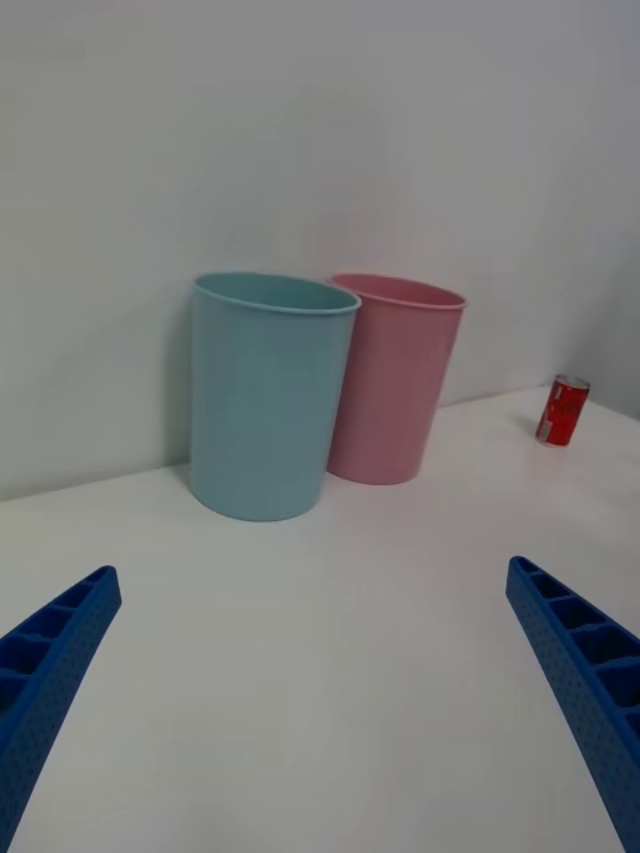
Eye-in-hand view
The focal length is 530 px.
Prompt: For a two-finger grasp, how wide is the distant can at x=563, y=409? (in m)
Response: 0.053 metres

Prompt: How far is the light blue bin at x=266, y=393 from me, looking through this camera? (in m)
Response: 0.470 metres

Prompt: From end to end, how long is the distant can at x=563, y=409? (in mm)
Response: 110 millimetres

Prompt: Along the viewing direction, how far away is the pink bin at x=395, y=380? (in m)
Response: 0.577 metres

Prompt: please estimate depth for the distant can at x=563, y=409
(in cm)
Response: 79.2 centimetres

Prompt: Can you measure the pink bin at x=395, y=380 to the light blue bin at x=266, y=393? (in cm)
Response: 17.1 centimetres

